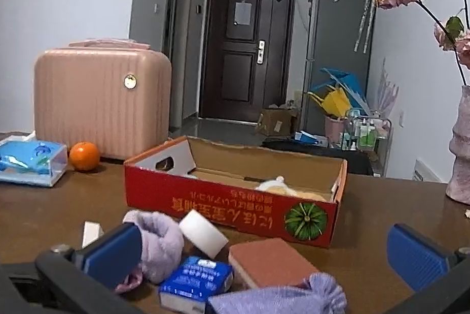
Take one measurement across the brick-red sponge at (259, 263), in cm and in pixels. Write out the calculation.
Actual size ≈ 8.5 cm
Edge pixels: (231, 266), (307, 260)
Apparent size = √((307 − 231)² + (266 − 260)²) = 76 px
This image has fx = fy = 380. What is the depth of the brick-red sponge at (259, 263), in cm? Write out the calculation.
Depth = focal length × actual size / apparent size = 380 × 8.5 / 76 = 42.5 cm
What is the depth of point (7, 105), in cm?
306.3
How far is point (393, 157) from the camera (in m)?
2.131
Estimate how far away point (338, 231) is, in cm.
56.5
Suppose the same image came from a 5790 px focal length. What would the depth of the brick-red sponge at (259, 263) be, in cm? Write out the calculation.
Depth = focal length × actual size / apparent size = 5790 × 8.5 / 76 = 647.6 cm
